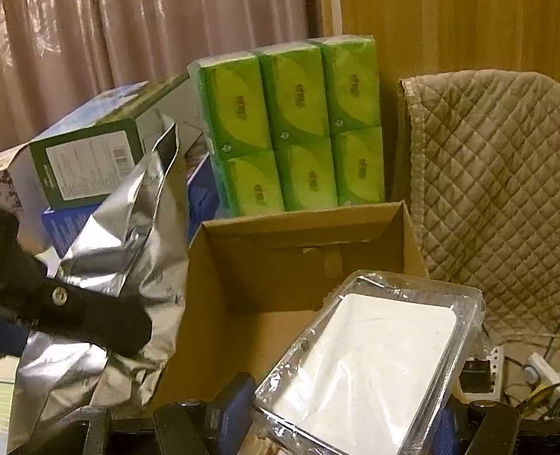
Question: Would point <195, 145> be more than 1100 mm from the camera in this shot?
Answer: nope

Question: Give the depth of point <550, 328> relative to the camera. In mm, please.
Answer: 765

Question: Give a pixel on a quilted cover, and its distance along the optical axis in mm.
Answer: <506, 179>, 671 mm

